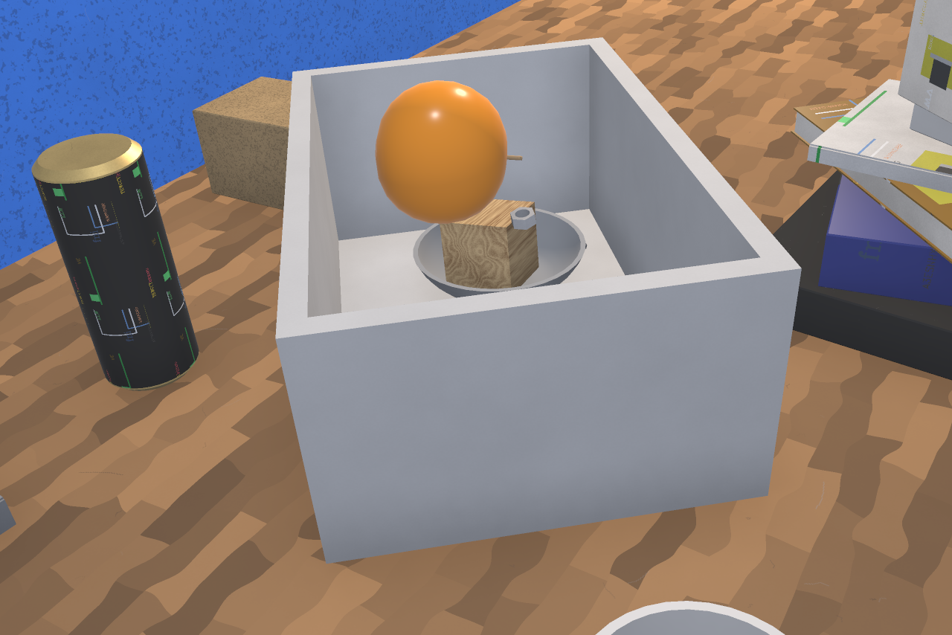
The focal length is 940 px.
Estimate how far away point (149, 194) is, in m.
0.477
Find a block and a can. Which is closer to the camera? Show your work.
Block: at (490, 248), depth ~ 53.8 cm
Can: at (117, 258), depth ~ 47.2 cm
Compare the depths: 47.2 < 53.8
Closer: can
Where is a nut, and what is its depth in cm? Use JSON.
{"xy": [523, 218], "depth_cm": 52.3}
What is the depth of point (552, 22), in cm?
104.2
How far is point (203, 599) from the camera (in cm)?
39.6
